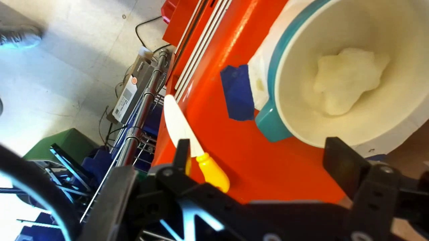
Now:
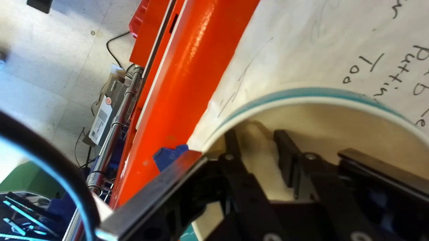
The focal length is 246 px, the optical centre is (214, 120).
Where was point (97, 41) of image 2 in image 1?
[127, 25]
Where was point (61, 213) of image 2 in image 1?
[93, 171]
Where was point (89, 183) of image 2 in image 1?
[129, 135]
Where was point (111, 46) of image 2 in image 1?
[139, 30]
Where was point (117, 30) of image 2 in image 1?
[147, 15]
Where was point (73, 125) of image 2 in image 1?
[97, 104]
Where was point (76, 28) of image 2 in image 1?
[109, 11]
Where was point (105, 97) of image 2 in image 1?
[131, 77]
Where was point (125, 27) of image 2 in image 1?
[155, 13]
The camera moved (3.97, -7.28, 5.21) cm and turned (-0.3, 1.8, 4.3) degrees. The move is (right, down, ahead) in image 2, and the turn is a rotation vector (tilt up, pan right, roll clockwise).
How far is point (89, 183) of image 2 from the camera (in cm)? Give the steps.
In image 1: (129, 135)
Lens distortion: small
Corrected for the turn = (129, 135) rotated by (0.3, -1.8, -4.3) degrees = (122, 141)
Disparity in y = 141 - 183 = -42 px
Pixels from centre = 141 - 120 = 21 px
Depth = (focal length · move down - pixels from centre · move ahead) / disparity = (246 · (-7.28) - 21 · 5.21) / (-42) = (-1790.88 - 109.41) / (-42) = -1900.29 / (-42) = 45.2 cm
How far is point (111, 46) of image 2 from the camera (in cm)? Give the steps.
In image 1: (139, 30)
Lens distortion: small
Corrected for the turn = (139, 30) rotated by (0.3, -1.8, -4.3) degrees = (124, 34)
Disparity in x = 124 - 111 = 13 px
Pixels from centre = 124 - 214 = -90 px
Depth = (focal length · move right - pixels from centre · move ahead) / disparity = (246 · 3.97 - (-90) · 5.21) / 13 = (976.62 - (-468.9)) / 13 = 1445.52 / 13 = 111.2 cm
